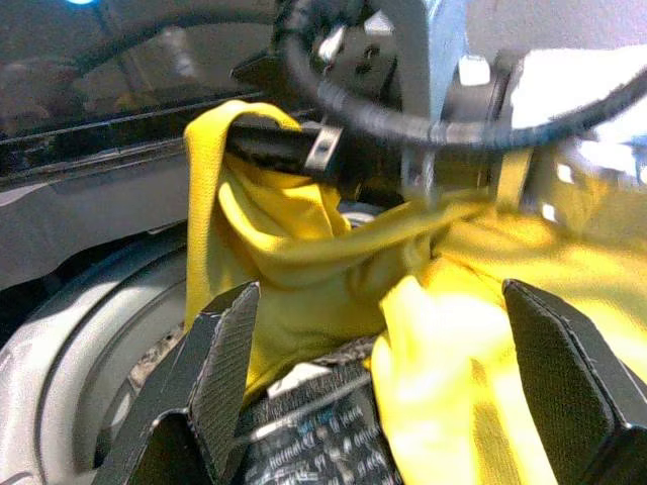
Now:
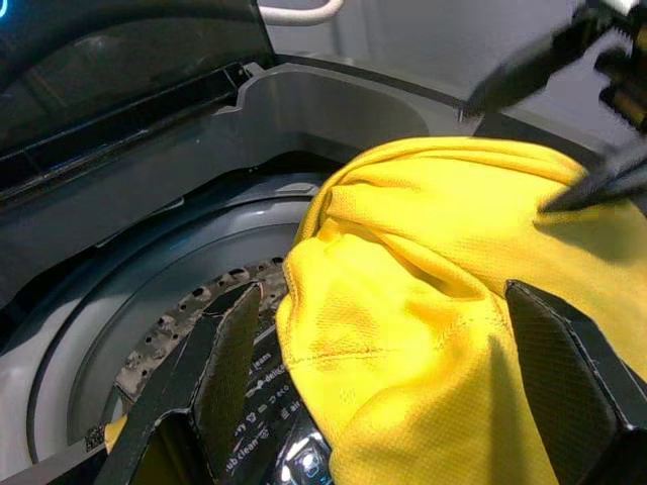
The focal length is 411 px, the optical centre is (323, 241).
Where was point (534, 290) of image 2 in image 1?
on the gripper
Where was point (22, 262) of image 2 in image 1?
[76, 232]
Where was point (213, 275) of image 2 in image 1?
hidden
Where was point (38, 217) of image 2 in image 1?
[103, 191]
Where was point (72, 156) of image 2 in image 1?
[149, 138]
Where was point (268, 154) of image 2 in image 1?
hidden
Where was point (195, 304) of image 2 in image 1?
hidden
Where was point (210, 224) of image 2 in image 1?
hidden
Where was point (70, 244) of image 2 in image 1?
[125, 224]
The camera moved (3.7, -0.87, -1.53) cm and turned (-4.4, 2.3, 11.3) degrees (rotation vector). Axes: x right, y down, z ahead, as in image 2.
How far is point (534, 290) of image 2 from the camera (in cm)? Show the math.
In image 1: it moves with the camera, so can't triangulate
Depth by eye ≈ 10.0 cm
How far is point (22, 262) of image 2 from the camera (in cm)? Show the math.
In image 1: (76, 232)
Lens distortion: small
Without the rotation = (76, 232) rotated by (4.4, -2.3, -11.3) degrees = (53, 251)
Parallax in x = 53 - 22 = 31 px
Pixels from centre = 53 - 323 = -270 px
Depth = (focal length * move right - pixels from centre * move ahead) / parallax = (411 * 3.7 - (-270) * (-1.53)) / 31 = (1520.7 - 413.1) / 31 = 1107.6 / 31 = 35.7 cm
